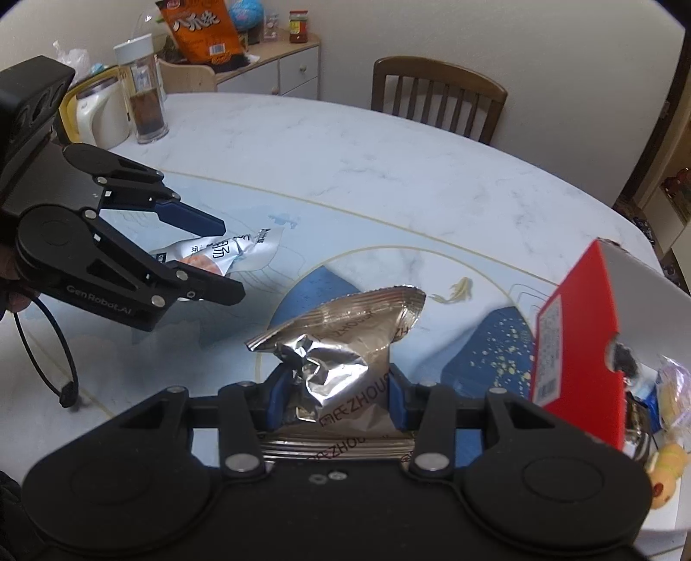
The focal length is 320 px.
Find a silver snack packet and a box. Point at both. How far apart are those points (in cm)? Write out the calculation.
Silver snack packet: at (337, 345), depth ≈ 12.7 cm
Box: at (610, 298), depth ≈ 15.4 cm
Gap in the image plane ≈ 17.9 cm
Depth gap = 15.4 − 12.7 = 2.7 cm
Total distance = √(gap in the image plane² + depth gap²) = √(17.9² + 2.7²) = 18.1 cm
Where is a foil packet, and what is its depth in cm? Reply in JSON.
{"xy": [221, 256], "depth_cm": 19.9}
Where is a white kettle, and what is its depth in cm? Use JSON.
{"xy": [102, 111], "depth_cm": 37.6}
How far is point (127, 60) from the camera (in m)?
0.317
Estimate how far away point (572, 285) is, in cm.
21.3
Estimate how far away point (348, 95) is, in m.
1.075
